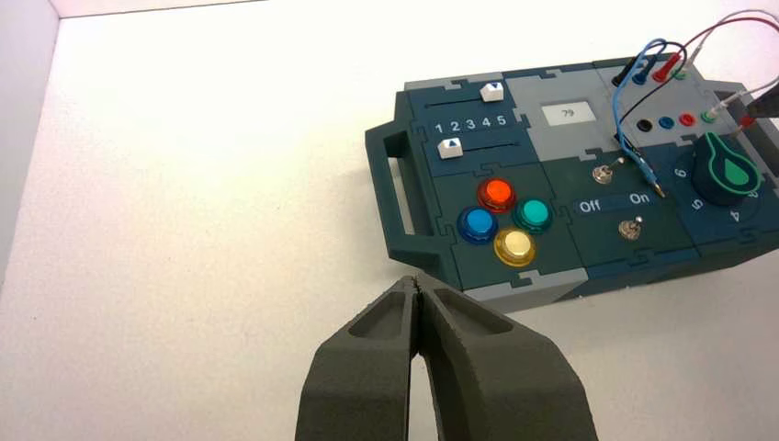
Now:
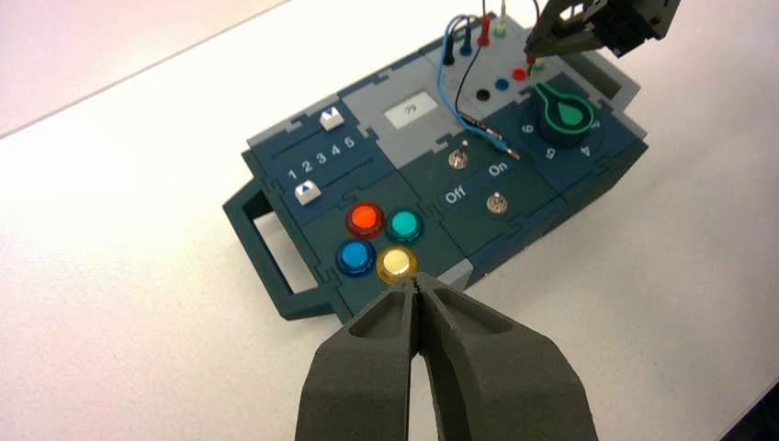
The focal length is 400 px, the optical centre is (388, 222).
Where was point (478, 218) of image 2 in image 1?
[605, 235]
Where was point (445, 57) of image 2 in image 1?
[616, 78]
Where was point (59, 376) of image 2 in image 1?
[153, 227]
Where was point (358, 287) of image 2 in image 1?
[472, 251]
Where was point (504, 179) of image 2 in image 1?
[643, 210]
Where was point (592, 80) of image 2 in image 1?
[761, 152]
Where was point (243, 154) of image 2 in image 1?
[398, 93]
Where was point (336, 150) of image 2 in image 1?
[487, 122]
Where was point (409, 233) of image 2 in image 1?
[536, 223]
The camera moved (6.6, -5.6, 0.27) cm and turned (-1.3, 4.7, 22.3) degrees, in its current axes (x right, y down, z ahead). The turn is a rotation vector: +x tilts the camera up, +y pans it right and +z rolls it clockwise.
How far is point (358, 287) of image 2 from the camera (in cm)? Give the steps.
In image 1: (472, 251)
Lens distortion: small
Without the rotation = (472, 251) rotated by (1.3, -4.7, -22.3) degrees = (442, 214)
Parallax in x = 442 - 358 = 84 px
Pixels from centre = 442 - 388 = 54 px
Depth = (focal length * move right - pixels from centre * move ahead) / parallax = (400 * 6.6 - 54 * 0.27) / 84 = (2640 - 14.58) / 84 = 2625.42 / 84 = 31.3 cm
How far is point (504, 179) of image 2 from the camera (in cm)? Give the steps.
In image 1: (643, 210)
Lens distortion: small
Without the rotation = (643, 210) rotated by (1.3, -4.7, -22.3) degrees = (577, 116)
Parallax in x = 577 - 504 = 73 px
Pixels from centre = 577 - 388 = 189 px
Depth = (focal length * move right - pixels from centre * move ahead) / parallax = (400 * 6.6 - 189 * 0.27) / 73 = (2640 - 51.03) / 73 = 2588.97 / 73 = 35.5 cm
